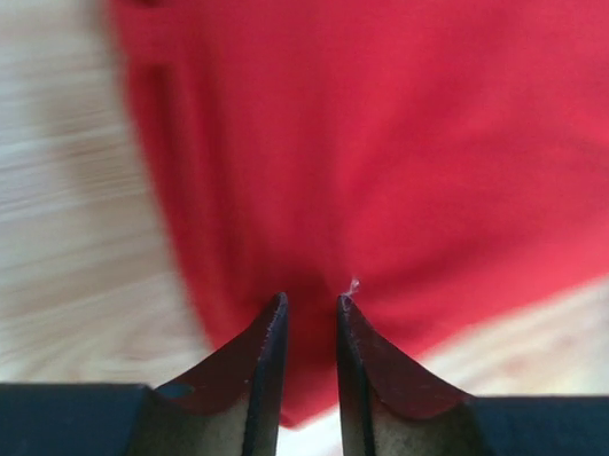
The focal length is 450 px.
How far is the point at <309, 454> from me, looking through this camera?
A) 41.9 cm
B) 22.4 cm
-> B) 22.4 cm
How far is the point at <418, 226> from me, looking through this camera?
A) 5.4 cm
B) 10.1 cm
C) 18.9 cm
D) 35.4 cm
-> C) 18.9 cm
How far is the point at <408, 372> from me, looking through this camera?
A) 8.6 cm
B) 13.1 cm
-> A) 8.6 cm
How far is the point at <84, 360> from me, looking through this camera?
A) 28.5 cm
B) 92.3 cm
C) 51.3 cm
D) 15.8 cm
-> D) 15.8 cm
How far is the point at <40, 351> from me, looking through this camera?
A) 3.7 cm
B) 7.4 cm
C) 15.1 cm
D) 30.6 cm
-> C) 15.1 cm
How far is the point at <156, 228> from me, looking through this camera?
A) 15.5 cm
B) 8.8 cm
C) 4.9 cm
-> A) 15.5 cm
